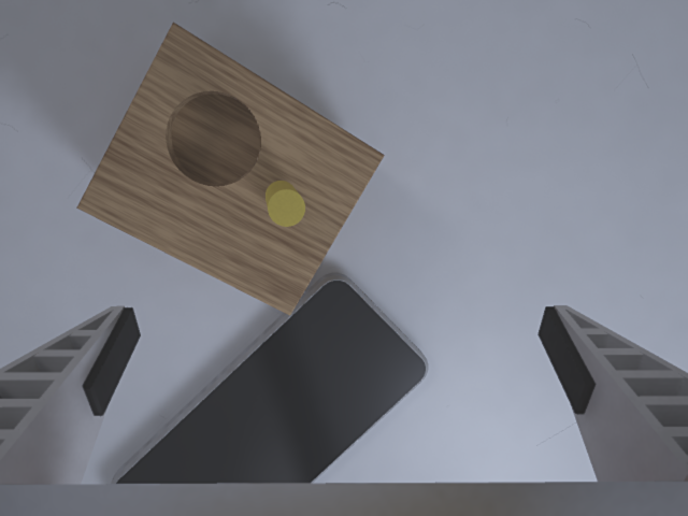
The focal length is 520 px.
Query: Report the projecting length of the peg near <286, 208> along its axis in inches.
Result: 1.2
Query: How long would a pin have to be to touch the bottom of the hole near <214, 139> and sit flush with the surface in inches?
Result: 0.5
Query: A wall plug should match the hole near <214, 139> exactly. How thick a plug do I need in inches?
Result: 1.2
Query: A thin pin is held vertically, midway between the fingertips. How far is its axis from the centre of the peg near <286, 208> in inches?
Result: 0.7
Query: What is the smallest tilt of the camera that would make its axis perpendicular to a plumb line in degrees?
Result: 74
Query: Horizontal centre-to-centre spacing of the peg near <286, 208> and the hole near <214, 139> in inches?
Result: 1.2
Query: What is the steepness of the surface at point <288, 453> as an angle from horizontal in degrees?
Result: 0
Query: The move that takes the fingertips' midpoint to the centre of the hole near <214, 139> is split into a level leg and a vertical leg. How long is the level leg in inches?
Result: 1.9
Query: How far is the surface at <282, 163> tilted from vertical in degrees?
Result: 90
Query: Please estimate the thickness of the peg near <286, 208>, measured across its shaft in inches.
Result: 0.4
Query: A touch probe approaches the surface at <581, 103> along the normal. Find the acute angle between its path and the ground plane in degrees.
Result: 90
